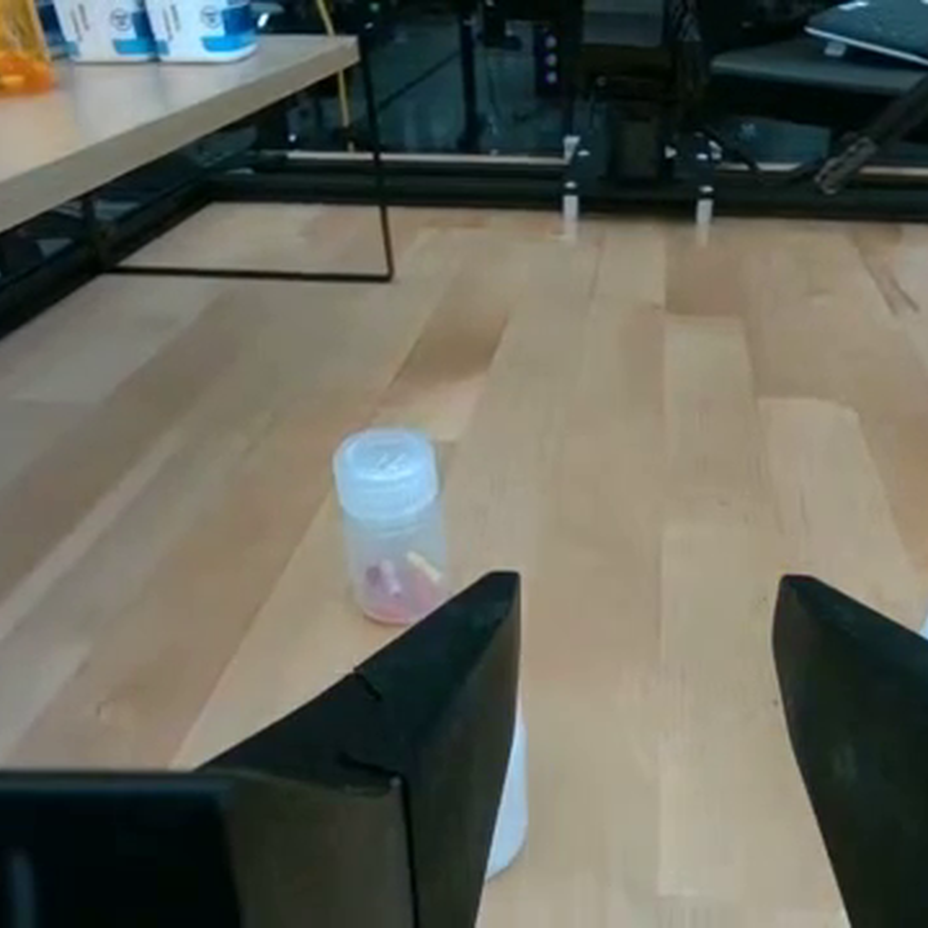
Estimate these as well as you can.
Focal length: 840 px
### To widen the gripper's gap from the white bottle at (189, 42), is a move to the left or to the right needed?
right

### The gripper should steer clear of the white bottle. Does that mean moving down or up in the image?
down

